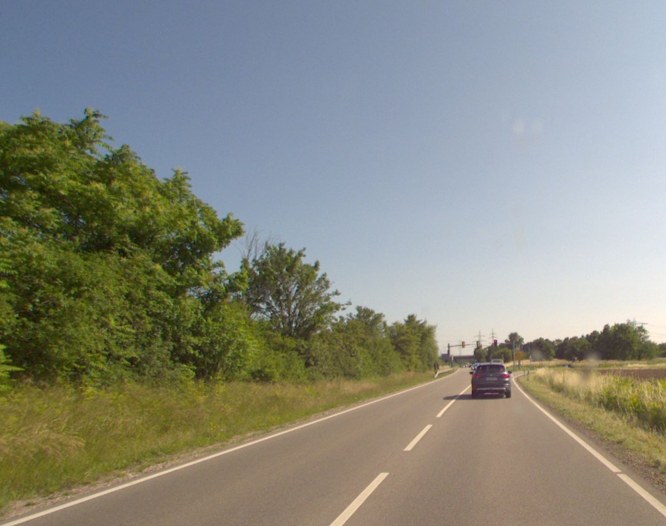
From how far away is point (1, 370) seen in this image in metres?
13.1

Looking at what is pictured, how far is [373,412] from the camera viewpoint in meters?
16.6

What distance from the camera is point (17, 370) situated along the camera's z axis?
12750mm

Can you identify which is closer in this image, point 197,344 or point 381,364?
point 197,344

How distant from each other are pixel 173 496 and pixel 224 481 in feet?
2.80

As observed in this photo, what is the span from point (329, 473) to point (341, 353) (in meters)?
26.4

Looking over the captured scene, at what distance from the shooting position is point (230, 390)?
1961 cm

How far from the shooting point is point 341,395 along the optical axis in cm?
2502

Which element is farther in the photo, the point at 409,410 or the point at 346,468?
the point at 409,410

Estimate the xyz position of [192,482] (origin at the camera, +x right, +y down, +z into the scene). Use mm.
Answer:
(-1808, 2892, 7384)

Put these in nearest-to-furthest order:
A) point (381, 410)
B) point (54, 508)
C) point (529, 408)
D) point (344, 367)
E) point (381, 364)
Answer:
point (54, 508), point (529, 408), point (381, 410), point (344, 367), point (381, 364)

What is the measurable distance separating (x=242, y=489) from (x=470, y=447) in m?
4.21

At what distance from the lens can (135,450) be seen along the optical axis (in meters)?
9.96

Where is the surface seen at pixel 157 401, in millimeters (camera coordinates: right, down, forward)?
(-4229, 3504, 14576)

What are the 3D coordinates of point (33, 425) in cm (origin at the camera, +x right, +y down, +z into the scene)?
(-472, 273, 999)

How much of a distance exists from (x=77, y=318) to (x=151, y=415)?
8.90 ft

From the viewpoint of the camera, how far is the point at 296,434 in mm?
12032

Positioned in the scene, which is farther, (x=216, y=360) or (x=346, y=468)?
(x=216, y=360)

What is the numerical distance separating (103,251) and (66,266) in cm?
376

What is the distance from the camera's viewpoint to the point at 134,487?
292 inches

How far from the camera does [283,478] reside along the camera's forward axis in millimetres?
7335

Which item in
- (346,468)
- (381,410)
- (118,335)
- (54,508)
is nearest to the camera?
(54,508)

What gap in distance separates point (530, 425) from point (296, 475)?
6655mm
